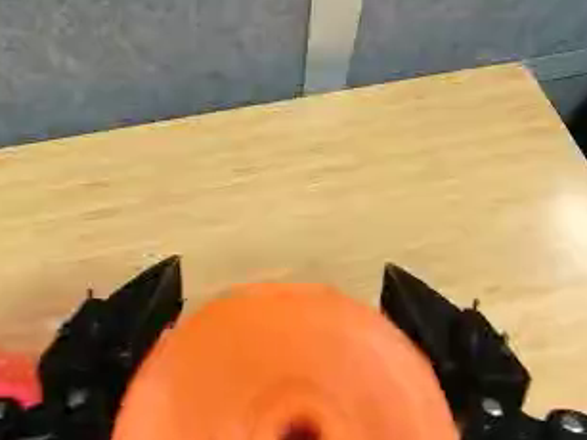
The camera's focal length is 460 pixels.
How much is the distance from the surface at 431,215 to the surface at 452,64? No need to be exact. 0.18 m or so.
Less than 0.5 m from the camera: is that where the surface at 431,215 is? Yes
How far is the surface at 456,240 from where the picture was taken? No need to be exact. 0.33 m, roughly.
